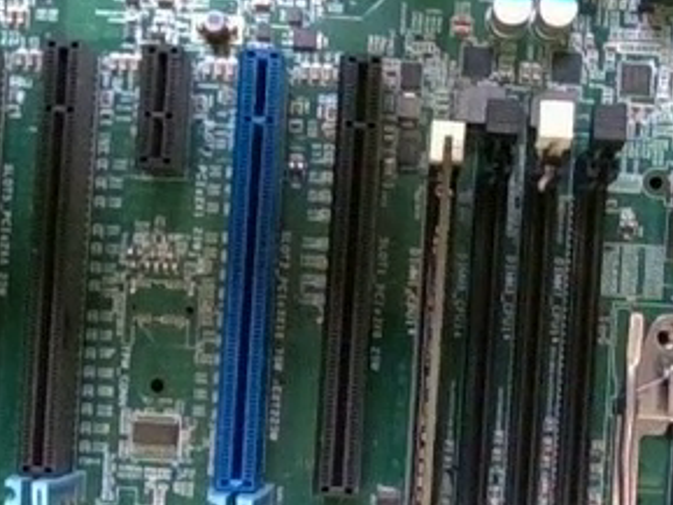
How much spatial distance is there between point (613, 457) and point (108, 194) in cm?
12.0

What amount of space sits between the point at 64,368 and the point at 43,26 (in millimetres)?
74

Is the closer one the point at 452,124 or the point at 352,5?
the point at 452,124

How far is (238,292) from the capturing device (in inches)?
7.31

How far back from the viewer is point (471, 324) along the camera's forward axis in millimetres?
189

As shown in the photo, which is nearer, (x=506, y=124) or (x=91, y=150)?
(x=506, y=124)

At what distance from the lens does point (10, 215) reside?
0.656 feet

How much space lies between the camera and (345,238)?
0.615ft

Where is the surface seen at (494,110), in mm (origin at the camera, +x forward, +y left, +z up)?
(179, -30, 27)

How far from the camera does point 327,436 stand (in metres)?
0.183

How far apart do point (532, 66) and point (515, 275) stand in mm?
44

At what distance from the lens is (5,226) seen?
19.9cm

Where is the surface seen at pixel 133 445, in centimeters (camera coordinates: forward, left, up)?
(19.2, 4.3, -4.1)

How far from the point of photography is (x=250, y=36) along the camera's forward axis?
0.203m

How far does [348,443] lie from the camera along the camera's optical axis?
182 mm

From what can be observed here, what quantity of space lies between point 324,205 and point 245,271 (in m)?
0.023

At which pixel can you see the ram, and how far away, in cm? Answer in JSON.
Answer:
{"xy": [431, 366], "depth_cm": 18.9}

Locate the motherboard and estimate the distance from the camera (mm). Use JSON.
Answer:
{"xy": [152, 389], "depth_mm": 194}
